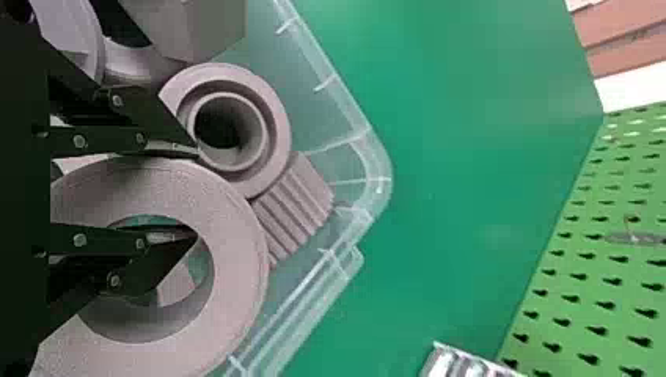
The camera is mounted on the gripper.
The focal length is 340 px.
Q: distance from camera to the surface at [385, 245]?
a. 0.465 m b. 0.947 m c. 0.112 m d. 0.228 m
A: a
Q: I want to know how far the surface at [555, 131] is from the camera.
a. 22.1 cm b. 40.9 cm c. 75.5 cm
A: c
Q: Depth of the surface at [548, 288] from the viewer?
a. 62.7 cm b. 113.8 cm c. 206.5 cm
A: a
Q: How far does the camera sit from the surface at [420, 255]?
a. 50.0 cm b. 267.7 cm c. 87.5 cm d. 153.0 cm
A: a
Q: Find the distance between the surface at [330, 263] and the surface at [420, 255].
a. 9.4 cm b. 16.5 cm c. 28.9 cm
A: c
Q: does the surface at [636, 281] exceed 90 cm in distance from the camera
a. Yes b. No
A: b
